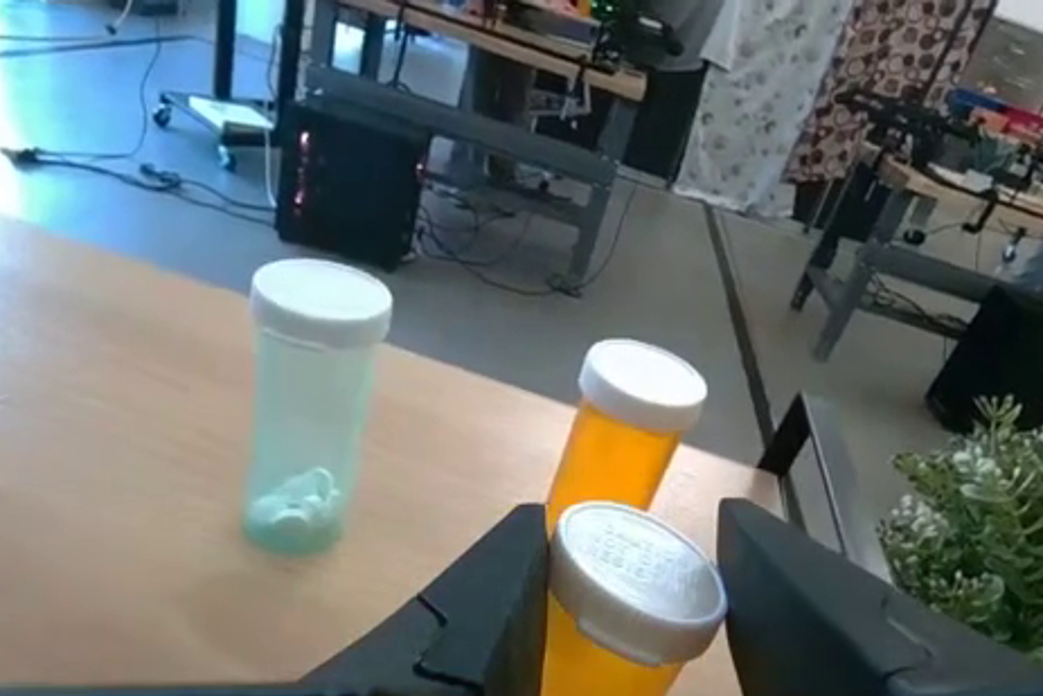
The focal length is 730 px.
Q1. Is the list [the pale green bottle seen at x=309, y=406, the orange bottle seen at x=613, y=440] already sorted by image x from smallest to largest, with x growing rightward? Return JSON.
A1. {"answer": "yes"}

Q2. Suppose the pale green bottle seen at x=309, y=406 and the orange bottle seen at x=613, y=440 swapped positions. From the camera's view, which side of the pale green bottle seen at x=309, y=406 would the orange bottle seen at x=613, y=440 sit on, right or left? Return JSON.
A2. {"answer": "left"}

